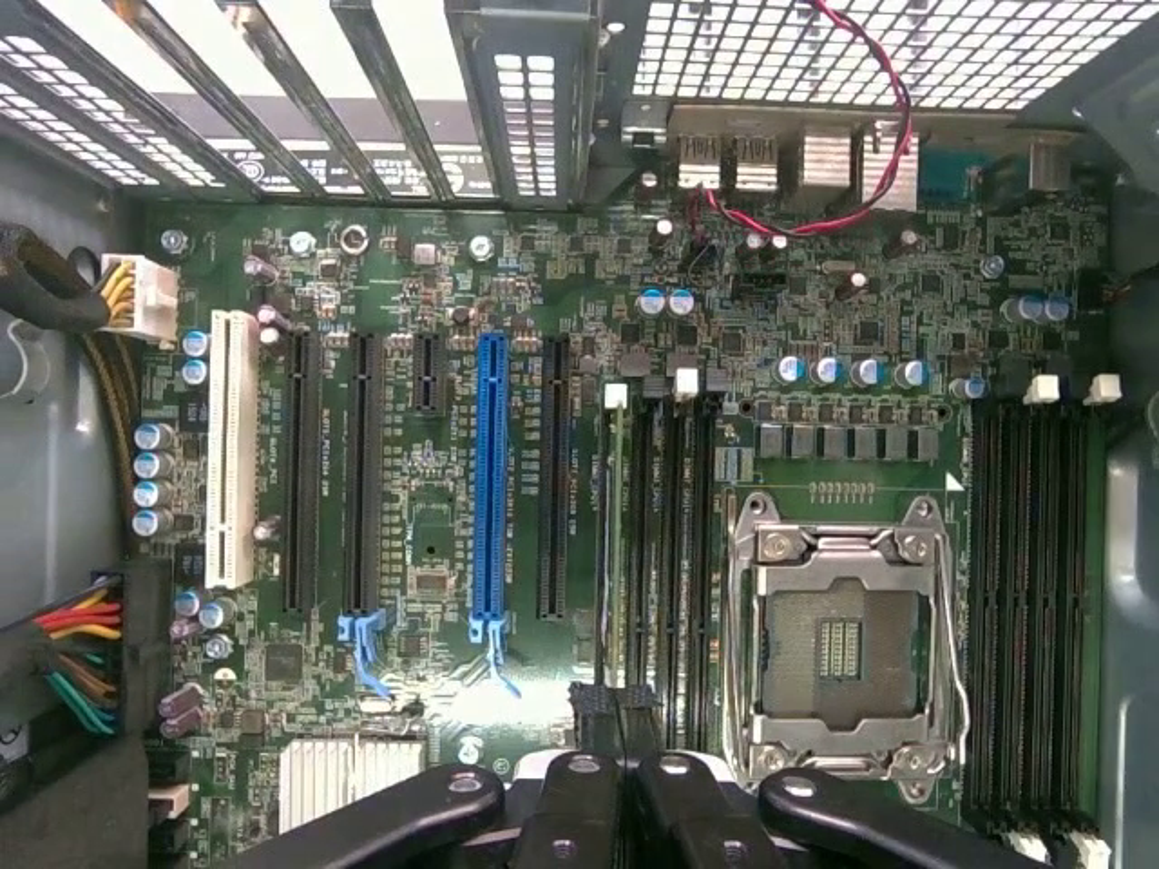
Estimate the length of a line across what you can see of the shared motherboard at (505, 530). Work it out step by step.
Real span ≈ 30.9 cm
Opposite edges: (144, 535), (1082, 524)
Span in pixels = sqrt((1082 - 144)^2 + (535 - 524)^2) = 938 px
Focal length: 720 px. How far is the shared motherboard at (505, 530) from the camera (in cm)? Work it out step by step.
Depth = focal length * real span / span in pixels = 720 * 30.9 / 938 = 23.7 cm
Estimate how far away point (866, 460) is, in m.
0.237
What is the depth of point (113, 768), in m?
0.193
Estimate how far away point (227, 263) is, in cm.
23.2
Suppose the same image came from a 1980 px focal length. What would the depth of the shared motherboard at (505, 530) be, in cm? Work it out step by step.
Depth = focal length * real span / span in pixels = 1980 * 30.9 / 938 = 65.2 cm
